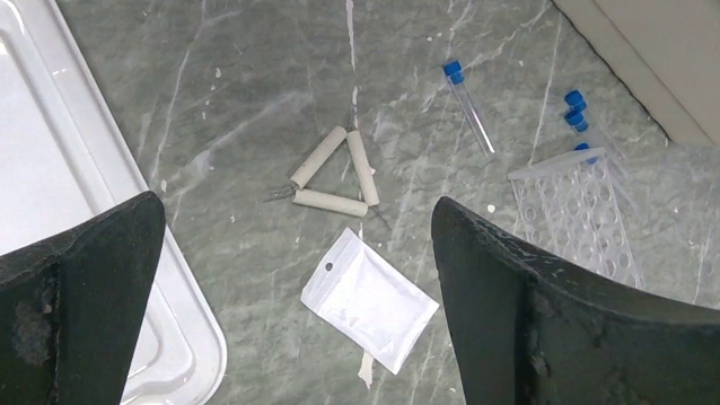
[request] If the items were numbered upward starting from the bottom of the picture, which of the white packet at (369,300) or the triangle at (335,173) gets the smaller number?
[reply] the white packet
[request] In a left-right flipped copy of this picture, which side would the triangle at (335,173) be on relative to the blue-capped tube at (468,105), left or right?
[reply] right
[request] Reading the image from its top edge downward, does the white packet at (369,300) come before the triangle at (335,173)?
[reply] no
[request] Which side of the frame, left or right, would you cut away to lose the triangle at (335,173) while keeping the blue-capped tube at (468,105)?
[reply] left
